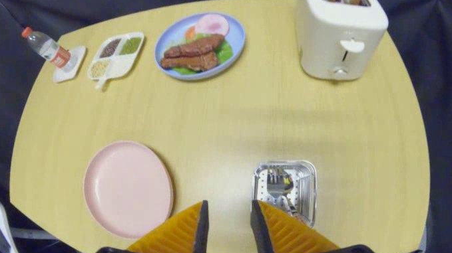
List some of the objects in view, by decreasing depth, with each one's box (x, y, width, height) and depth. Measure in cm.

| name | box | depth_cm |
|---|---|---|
| white coaster | [53, 46, 34, 37] | 52.1 |
| white divided sauce dish | [87, 32, 58, 57] | 48.2 |
| blue oval plate | [154, 12, 92, 68] | 48.1 |
| brown cooked meat | [164, 35, 60, 23] | 42.1 |
| brown cooked meat | [160, 51, 59, 20] | 40.3 |
| pink plate | [83, 141, 90, 97] | 35.0 |
| silver foil container | [252, 161, 64, 67] | 29.5 |

